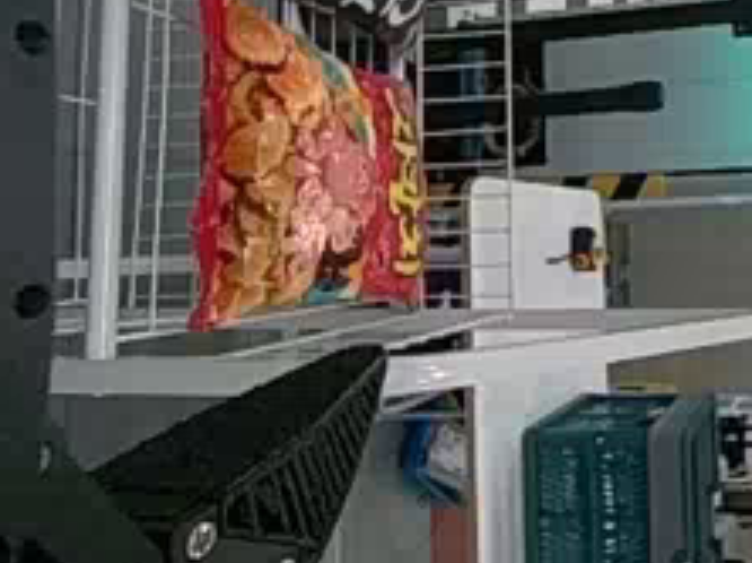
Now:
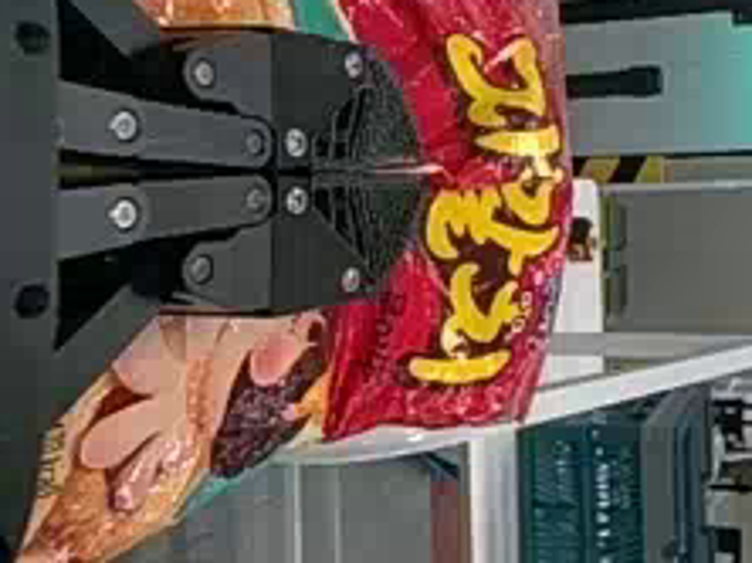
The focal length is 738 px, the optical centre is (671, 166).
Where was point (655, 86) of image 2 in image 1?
[657, 100]
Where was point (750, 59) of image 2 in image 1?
[750, 74]
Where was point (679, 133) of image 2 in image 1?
[680, 150]
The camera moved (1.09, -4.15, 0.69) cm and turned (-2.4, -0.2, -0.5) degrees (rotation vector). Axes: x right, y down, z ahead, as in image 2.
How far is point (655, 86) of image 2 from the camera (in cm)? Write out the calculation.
Same point in image 1: (657, 100)
Lens distortion: small
Without the rotation = (657, 100) rotated by (2.4, 0.2, 0.5) degrees = (660, 69)
Parallax in y = 69 - 86 = -17 px
Pixels from centre = 69 - 166 = -97 px
Depth = (focal length * move down - pixels from centre * move ahead) / parallax = (738 * (-4.15) - (-97) * 0.69) / (-17) = (-3062.7 - (-66.93)) / (-17) = -2995.77 / (-17) = 176.2 cm
